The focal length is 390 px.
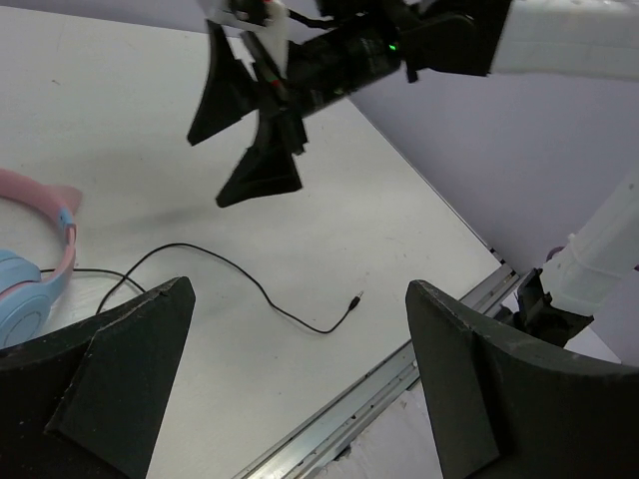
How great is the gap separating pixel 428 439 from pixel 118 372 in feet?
1.402

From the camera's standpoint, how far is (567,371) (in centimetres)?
5.9

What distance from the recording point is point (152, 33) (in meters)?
0.688

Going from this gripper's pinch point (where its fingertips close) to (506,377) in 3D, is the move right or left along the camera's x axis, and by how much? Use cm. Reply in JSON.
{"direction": "right", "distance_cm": 4.1}

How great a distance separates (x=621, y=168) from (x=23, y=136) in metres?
0.878

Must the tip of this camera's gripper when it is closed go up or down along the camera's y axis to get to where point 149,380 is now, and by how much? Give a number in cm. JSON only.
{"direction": "down", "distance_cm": 2.3}

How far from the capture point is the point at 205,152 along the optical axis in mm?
562

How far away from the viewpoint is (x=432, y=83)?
32.74 inches

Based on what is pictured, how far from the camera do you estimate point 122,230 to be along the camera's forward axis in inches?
16.67

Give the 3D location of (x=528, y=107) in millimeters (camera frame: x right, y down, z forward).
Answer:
(405, -255, 726)

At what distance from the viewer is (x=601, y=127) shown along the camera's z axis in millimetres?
662

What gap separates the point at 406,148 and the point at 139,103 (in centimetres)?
58.5

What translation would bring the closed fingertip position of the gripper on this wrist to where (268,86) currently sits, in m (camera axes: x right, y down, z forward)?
(-0.027, -0.133, 0.139)

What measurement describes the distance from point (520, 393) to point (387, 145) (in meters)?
0.821

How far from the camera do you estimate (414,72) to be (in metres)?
0.315

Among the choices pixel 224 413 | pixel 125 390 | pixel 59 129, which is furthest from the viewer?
pixel 59 129

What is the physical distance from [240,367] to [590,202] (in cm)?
68.1

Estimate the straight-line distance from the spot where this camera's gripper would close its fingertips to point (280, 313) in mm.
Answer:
311

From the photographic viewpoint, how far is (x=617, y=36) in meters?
0.288

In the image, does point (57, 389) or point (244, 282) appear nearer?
point (57, 389)

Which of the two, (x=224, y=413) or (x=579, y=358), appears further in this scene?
(x=224, y=413)

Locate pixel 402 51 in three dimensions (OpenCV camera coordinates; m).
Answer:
(0.071, -0.149, 0.303)

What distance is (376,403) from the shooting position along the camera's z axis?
438 mm

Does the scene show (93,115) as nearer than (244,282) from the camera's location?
No

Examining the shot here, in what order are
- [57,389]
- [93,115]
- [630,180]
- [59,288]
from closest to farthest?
[57,389], [59,288], [630,180], [93,115]

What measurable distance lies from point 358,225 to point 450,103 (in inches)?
15.50

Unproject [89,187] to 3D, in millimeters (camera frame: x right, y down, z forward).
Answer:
(-250, -63, 437)
